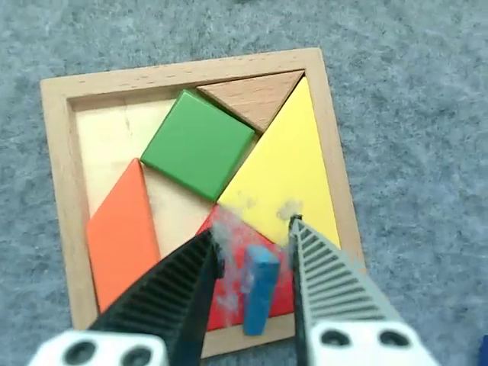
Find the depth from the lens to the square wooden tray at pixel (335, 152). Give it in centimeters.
about 15.1 cm
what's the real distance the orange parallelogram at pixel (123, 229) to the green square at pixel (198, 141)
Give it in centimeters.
about 4.6 cm
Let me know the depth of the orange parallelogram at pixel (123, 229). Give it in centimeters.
about 13.6 cm
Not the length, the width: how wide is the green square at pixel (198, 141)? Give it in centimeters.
about 3.6 cm
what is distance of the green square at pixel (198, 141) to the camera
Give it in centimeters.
about 14.3 cm
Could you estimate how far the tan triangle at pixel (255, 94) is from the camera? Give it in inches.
about 5.9 in
